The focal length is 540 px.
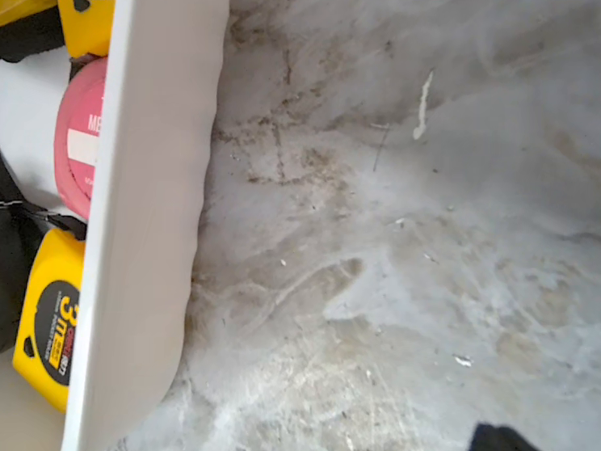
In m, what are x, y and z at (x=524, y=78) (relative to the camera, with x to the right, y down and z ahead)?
(0.058, -0.037, 0.151)

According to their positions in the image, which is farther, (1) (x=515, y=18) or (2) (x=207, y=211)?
(2) (x=207, y=211)

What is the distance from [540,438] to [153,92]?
0.131 meters

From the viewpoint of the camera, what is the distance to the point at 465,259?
0.162 metres

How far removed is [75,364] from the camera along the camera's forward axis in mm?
137

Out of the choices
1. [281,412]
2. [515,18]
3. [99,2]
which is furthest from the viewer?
[281,412]

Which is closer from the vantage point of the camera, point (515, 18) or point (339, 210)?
point (515, 18)

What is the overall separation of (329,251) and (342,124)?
1.49 inches

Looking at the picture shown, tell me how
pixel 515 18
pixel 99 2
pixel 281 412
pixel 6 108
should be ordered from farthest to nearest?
pixel 6 108 → pixel 281 412 → pixel 99 2 → pixel 515 18

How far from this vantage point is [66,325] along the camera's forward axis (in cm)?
19.2

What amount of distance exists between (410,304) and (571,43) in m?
0.078

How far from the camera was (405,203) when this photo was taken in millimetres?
167

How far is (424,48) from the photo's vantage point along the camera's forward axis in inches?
6.28

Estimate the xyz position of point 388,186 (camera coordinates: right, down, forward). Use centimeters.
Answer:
(2.5, -1.2, 16.8)

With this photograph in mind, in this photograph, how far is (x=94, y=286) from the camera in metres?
0.132

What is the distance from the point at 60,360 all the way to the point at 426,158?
142mm

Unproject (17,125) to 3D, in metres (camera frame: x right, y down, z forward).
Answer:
(-0.131, -0.043, 0.232)

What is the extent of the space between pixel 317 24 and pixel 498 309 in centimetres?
9.3

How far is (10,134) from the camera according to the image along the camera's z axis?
0.234 m

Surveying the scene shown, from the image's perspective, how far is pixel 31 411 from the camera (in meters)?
0.207

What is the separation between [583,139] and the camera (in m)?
0.147
